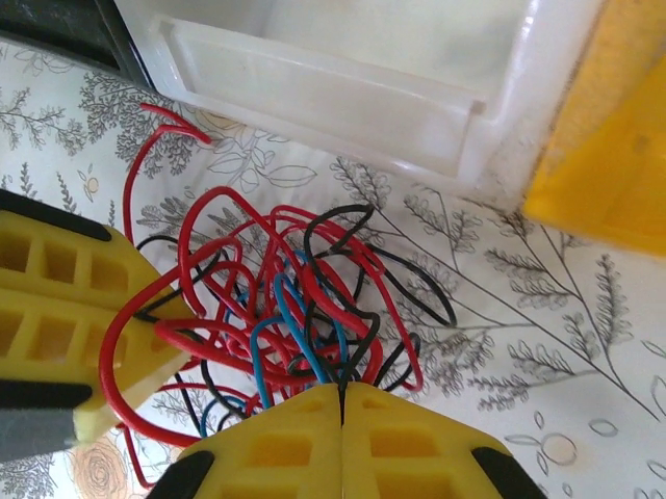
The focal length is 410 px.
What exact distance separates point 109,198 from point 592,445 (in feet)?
0.70

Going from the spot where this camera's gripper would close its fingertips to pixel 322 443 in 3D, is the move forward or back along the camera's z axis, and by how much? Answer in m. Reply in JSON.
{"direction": "back", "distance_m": 0.027}

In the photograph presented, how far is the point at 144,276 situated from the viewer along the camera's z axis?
118 mm

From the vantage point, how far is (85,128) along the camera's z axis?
0.653 feet

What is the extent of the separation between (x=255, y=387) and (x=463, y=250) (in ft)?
0.31

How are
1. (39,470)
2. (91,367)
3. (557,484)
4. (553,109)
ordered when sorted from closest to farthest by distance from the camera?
(553,109), (91,367), (557,484), (39,470)

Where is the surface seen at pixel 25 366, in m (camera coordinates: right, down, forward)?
(-0.065, 0.025, 0.084)

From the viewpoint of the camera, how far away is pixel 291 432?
7.1cm

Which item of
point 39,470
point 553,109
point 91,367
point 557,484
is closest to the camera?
point 553,109

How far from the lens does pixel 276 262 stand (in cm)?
14.5

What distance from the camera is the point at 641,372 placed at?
11.1cm

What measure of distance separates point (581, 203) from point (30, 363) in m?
0.12

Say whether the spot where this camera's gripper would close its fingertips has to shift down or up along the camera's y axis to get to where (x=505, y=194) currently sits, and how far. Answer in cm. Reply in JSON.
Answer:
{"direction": "up", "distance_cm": 4.8}

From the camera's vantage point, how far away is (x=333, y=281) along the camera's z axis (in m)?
0.14

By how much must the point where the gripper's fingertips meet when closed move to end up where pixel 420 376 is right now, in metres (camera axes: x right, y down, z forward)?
(0.027, 0.006, 0.039)

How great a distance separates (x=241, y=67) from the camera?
112 millimetres

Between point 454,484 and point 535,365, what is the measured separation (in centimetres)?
7.7

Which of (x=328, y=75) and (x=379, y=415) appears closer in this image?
(x=379, y=415)

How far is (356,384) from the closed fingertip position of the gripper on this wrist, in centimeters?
0.8

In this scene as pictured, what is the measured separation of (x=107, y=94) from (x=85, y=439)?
0.16 metres

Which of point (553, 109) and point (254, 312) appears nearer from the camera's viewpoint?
point (553, 109)

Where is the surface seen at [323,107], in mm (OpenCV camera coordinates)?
(-3, -37, 106)

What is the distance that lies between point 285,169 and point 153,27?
0.06m

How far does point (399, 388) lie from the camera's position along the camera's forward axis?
137 millimetres

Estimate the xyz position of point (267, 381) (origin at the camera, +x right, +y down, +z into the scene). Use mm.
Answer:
(-20, 39, 119)

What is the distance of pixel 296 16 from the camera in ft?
0.49

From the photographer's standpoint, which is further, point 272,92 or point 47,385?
point 272,92
